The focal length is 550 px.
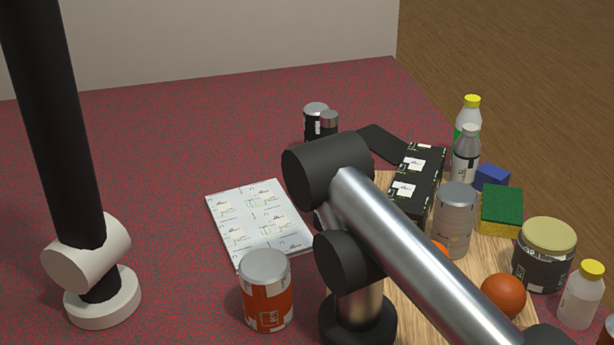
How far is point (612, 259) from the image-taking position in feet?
6.773

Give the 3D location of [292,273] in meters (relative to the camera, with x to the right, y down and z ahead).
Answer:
(-0.025, 0.168, 0.912)

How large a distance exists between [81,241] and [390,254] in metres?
0.422

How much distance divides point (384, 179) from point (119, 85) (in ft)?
2.672

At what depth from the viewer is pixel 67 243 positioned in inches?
29.58

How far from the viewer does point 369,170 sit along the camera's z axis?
0.716m

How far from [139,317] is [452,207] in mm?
516

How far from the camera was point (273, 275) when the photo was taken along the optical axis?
0.759 m

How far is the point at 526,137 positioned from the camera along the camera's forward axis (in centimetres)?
277.7

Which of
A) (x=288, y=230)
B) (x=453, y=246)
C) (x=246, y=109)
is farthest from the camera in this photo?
(x=246, y=109)

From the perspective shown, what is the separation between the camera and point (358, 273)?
2.215 ft

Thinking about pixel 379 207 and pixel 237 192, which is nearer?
pixel 379 207

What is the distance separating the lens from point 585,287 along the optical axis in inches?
29.95

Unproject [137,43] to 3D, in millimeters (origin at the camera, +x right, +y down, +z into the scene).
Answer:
(-449, -342, 1449)

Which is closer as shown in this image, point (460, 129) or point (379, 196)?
point (379, 196)

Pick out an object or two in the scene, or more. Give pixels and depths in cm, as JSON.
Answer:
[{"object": "ball", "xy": [505, 293], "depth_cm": 78.6}, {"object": "book", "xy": [258, 220], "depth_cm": 100.7}, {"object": "box", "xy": [418, 181], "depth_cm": 99.7}, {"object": "bottle", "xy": [466, 155], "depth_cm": 103.7}]

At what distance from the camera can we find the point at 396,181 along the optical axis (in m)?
1.001

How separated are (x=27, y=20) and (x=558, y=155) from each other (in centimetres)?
256.1
